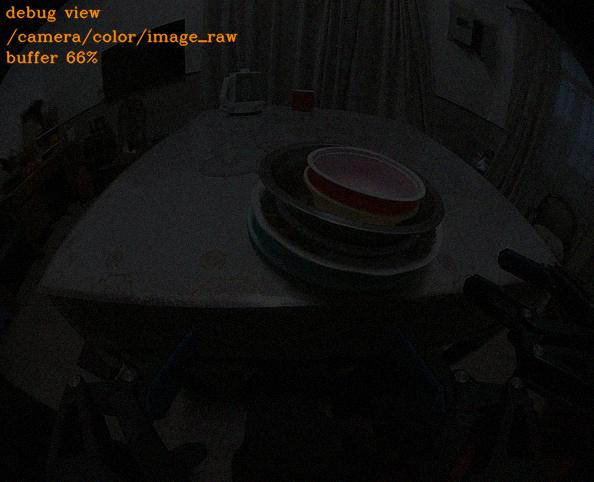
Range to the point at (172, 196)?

255 mm from the camera.

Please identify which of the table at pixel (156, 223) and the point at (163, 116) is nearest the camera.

The table at pixel (156, 223).

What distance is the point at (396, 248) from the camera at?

About 148 mm from the camera.

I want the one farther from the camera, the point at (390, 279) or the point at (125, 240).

The point at (125, 240) is the more distant one.

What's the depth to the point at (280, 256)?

About 169 mm.

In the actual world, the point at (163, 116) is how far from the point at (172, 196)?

Approximately 2182 mm.

